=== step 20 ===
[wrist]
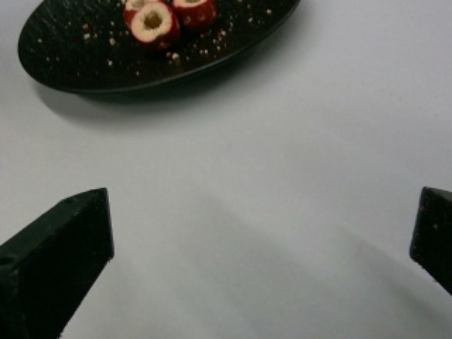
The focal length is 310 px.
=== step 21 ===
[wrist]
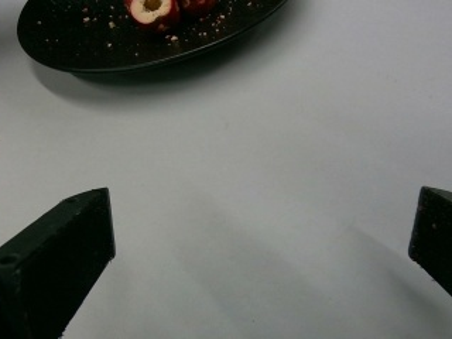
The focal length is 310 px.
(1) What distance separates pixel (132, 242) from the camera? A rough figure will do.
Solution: ~131 millimeters
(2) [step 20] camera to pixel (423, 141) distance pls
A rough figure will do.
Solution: ~139 millimeters
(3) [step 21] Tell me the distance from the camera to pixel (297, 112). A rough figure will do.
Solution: ~157 millimeters
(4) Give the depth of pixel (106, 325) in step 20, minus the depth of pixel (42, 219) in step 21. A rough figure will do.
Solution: 48 millimeters
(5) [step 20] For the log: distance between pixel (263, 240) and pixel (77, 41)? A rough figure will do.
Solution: ~202 millimeters
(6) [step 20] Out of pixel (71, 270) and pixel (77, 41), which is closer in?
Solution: pixel (71, 270)
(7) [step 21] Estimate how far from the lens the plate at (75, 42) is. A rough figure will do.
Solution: ~207 millimeters
